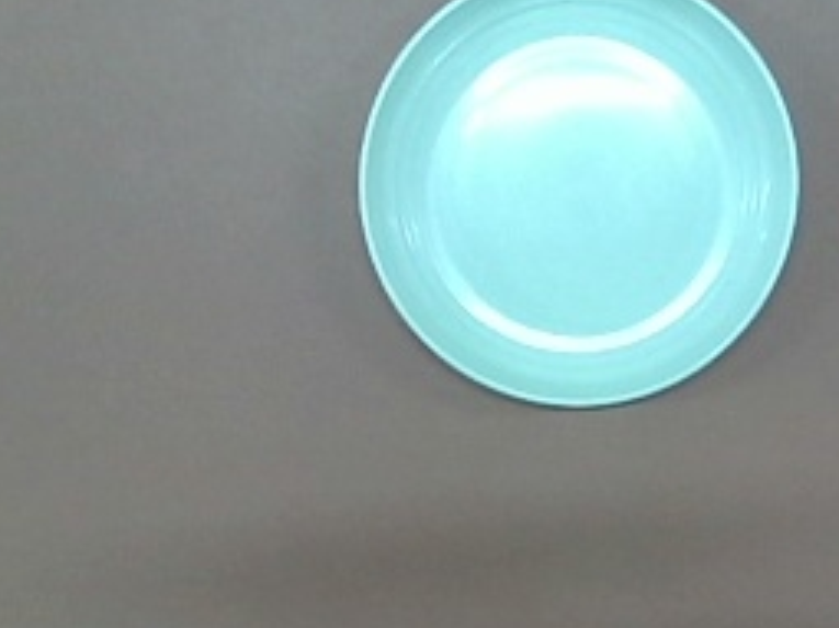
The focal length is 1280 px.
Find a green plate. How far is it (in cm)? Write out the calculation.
Position in the image: (580, 185)
Endpoints: (356, 185), (801, 185)
Size in the image = 801 − 356 = 445 px
Real size ≈ 20.0 cm
Distance = focal length × real size ÷ size in the image = 1280 × 20.0 ÷ 445 = 57.5 cm
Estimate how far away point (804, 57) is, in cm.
59.0
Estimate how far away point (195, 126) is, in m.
0.591
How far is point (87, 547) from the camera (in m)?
0.624
